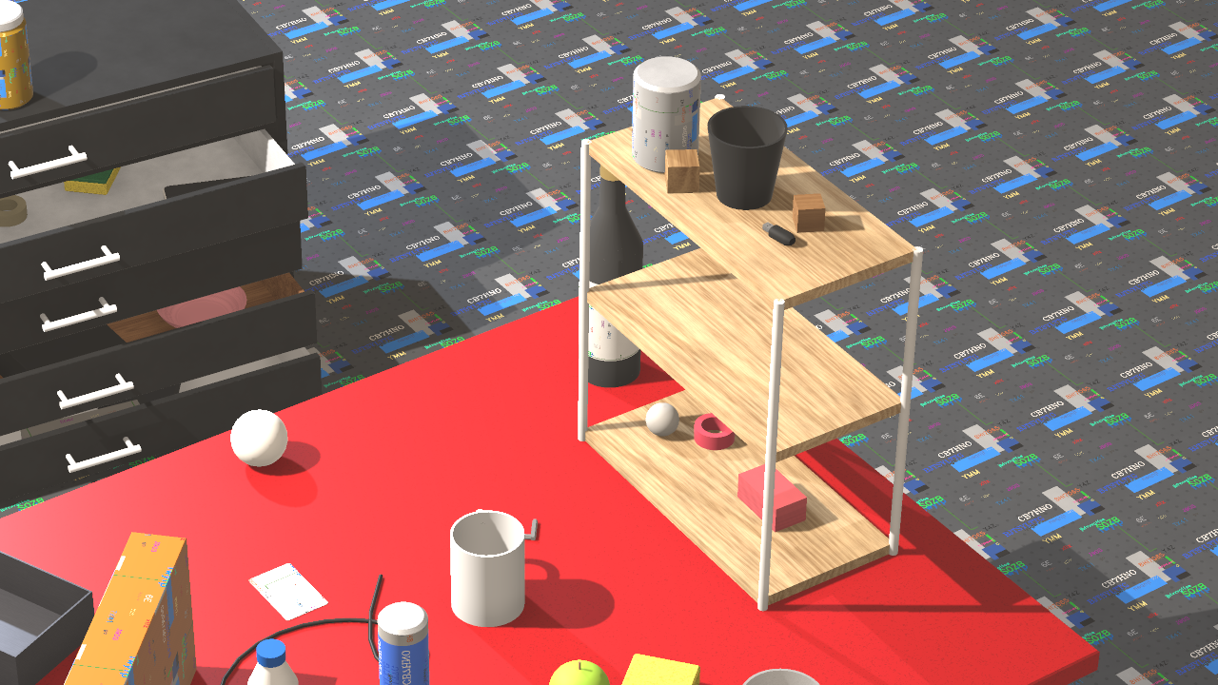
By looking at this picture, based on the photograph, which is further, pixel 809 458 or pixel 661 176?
pixel 809 458

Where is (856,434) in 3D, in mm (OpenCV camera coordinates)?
(371, 138, 4986)

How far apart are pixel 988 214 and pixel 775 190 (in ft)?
6.19

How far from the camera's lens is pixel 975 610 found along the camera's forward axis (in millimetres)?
3718

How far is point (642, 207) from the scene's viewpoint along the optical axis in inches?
215.78

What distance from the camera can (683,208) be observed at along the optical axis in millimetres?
3615

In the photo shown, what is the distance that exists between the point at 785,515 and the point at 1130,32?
7.915 ft

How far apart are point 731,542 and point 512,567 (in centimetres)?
28.3

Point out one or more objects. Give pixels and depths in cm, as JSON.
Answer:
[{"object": "cup", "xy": [746, 154], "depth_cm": 355.9}, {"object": "can", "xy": [664, 109], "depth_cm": 362.1}]

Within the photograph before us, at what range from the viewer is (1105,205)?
550.6 centimetres

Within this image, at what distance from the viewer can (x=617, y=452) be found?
3922 mm

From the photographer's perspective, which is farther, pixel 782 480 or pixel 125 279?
pixel 125 279

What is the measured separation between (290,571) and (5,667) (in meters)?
0.36

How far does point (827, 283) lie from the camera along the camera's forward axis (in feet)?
11.49

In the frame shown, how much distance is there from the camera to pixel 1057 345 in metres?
5.18

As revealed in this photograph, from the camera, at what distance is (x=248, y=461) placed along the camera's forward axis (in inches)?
153.00

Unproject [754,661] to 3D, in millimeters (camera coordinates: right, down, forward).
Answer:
(159, 349, 3642)
